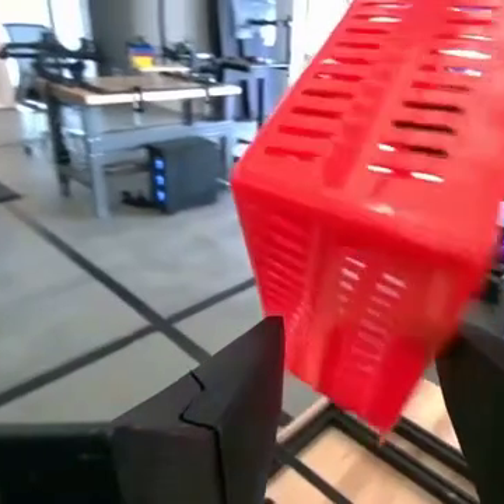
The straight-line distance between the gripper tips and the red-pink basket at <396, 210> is 0.04 m.
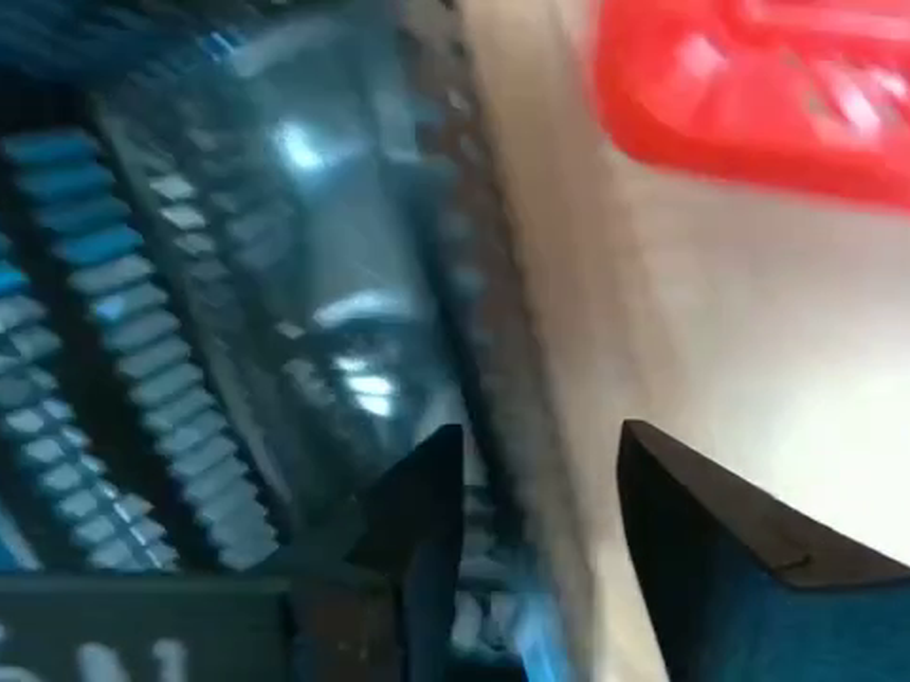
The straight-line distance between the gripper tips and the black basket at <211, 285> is 0.09 m.
